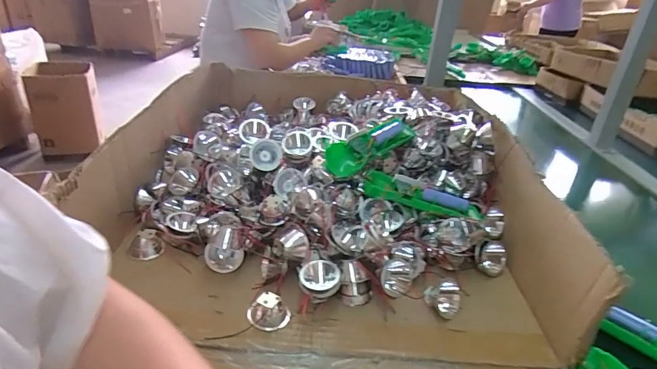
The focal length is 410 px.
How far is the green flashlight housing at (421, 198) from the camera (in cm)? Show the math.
Edges: (363, 180), (479, 211)
Real span ≈ 16.5 cm
Apparent span = √((479 − 363)² + (211 − 180)²) = 120 px
Depth = focal length × real span ÷ apparent span = 410 × 16.5 ÷ 120 = 56.4 cm
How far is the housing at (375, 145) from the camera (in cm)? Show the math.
Edges: (324, 167), (412, 130)
Real span ≈ 13.7 cm
Apparent span = √((412 − 324)² + (167 − 130)²) = 95 px
Depth = focal length × real span ÷ apparent span = 410 × 13.7 ÷ 95 = 59.1 cm
